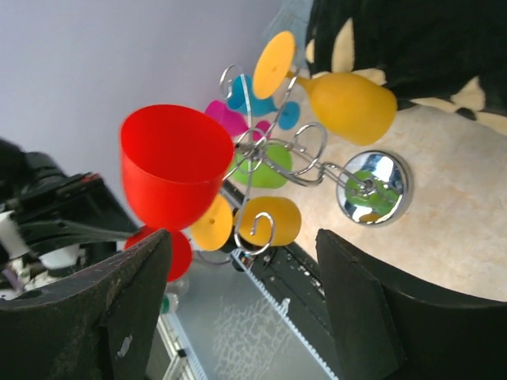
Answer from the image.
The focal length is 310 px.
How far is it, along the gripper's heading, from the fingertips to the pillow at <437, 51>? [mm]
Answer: 296 millimetres.
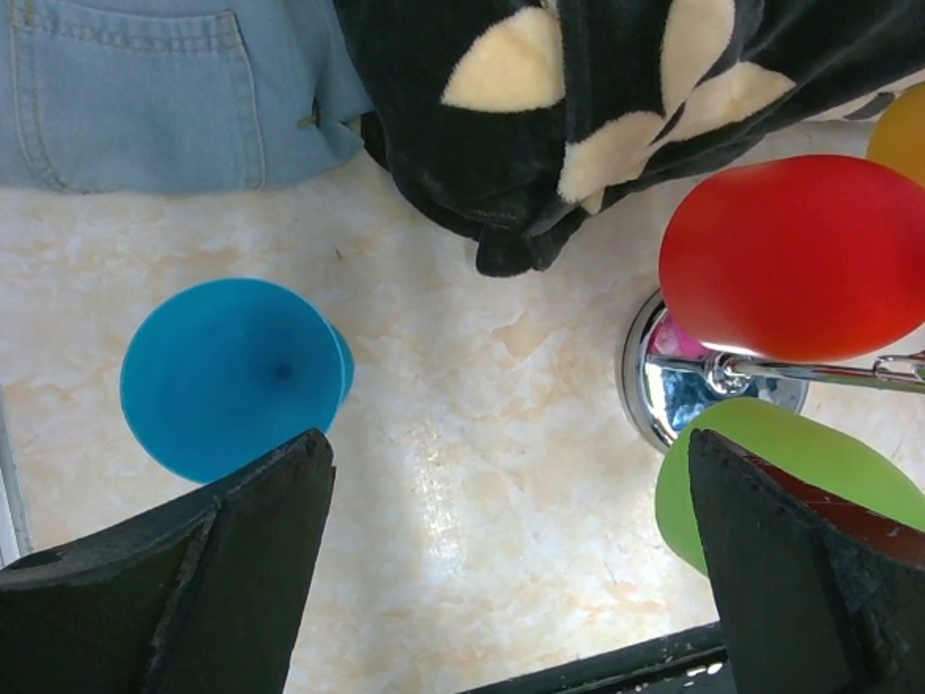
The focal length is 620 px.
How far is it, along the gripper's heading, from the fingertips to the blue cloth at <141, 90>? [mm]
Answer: 260 millimetres.
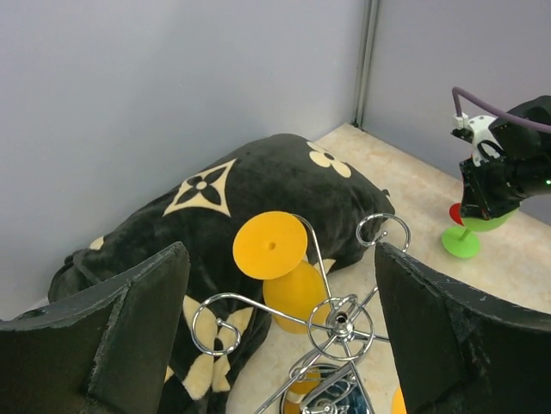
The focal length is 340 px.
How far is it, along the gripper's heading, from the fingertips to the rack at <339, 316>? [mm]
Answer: 31 millimetres.
